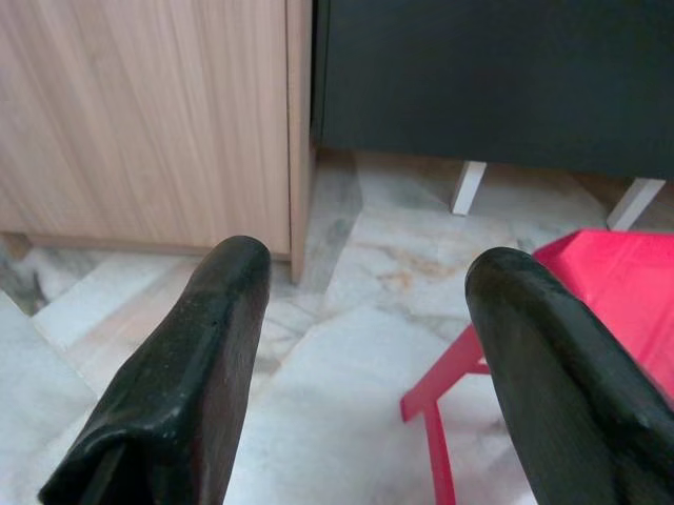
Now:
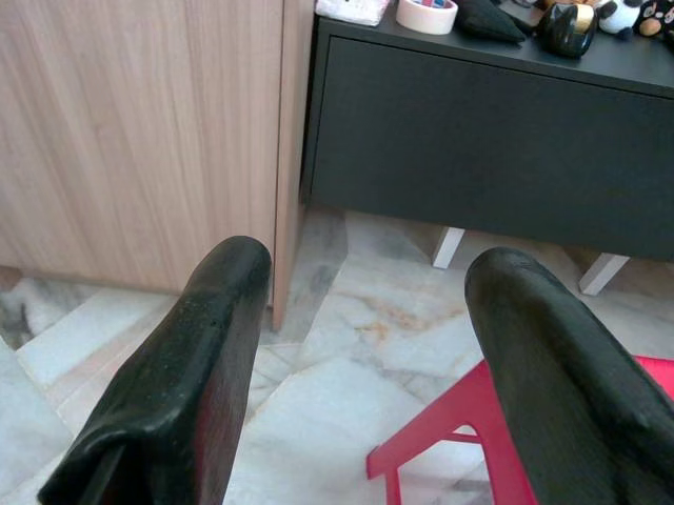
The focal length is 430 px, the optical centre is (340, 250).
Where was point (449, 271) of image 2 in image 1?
[469, 218]
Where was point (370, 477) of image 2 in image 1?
[406, 419]
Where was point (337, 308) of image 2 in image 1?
[357, 259]
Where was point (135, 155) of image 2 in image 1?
[135, 87]
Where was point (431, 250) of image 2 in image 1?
[449, 198]
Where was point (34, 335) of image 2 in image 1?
[48, 301]
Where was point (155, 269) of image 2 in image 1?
[166, 223]
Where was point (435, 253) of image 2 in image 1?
[453, 200]
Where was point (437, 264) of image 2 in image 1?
[456, 211]
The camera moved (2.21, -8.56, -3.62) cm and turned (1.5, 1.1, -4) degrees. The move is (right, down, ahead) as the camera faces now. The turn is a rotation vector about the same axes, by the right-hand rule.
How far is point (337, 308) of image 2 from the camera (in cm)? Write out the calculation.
In image 1: (357, 259)
Lens distortion: small
With the camera's turn undone = (357, 259) rotated by (-1.5, -1.1, 4) degrees = (348, 271)
Disparity in y = 271 - 308 = -37 px
Pixels from centre = 271 - 250 = 21 px
Depth = (focal length * move down - pixels from centre * move ahead) / disparity = (430 * (-8.56) - 21 * (-3.62)) / (-37) = (-3680.8 - (-76.02)) / (-37) = -3604.78 / (-37) = 97.4 cm
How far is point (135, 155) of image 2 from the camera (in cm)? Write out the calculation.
In image 1: (135, 87)
Lens distortion: small
With the camera's turn undone = (135, 87) rotated by (-1.5, -1.1, 4) degrees = (138, 84)
Disparity in y = 84 - 155 = -71 px
Pixels from centre = 84 - 250 = -166 px
Depth = (focal length * move down - pixels from centre * move ahead) / disparity = (430 * (-8.56) - (-166) * (-3.62)) / (-71) = (-3680.8 - 600.92) / (-71) = -4281.72 / (-71) = 60.3 cm
